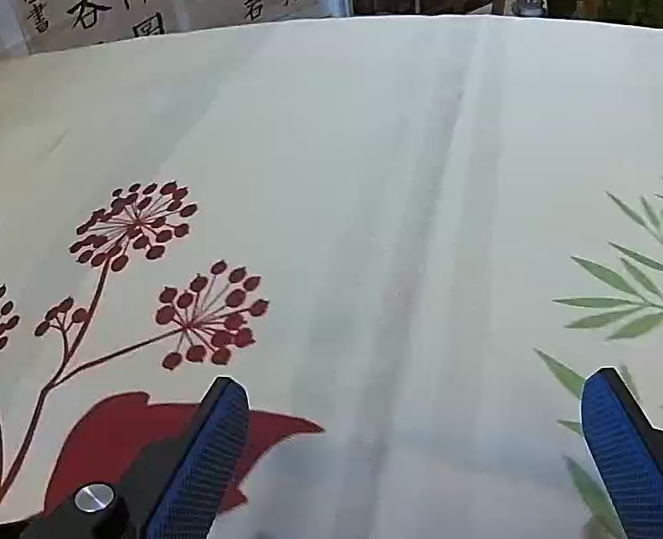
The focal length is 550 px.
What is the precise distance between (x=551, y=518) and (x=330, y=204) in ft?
0.44

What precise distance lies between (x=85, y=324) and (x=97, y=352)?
15 millimetres

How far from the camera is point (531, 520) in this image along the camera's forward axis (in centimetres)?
11.6

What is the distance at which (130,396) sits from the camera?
160mm

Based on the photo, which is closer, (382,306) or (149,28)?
(382,306)

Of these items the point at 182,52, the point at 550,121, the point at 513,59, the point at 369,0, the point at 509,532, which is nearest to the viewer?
the point at 509,532

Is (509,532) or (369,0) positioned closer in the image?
(509,532)

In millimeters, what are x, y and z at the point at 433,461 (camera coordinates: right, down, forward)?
(25, 49, 132)

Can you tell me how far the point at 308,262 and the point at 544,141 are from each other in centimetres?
11.2

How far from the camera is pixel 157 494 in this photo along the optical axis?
0.08 metres

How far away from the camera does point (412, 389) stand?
0.15 metres

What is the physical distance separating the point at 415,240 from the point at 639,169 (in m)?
0.10

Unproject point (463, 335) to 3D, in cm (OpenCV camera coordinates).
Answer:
(3.8, 1.9, 15.6)

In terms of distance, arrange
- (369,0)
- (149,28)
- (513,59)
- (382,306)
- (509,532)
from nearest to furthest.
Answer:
(509,532), (382,306), (513,59), (149,28), (369,0)

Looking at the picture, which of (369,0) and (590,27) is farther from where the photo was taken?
(369,0)

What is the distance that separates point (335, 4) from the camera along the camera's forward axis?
3.471 ft

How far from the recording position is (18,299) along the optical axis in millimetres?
197

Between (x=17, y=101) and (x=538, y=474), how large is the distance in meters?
0.39

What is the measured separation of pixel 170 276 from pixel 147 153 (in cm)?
8.7

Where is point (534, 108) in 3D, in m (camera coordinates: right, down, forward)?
(0.091, -0.073, 0.230)

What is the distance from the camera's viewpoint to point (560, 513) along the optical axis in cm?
11.6

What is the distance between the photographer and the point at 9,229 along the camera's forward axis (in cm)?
23.0

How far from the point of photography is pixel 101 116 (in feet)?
0.94
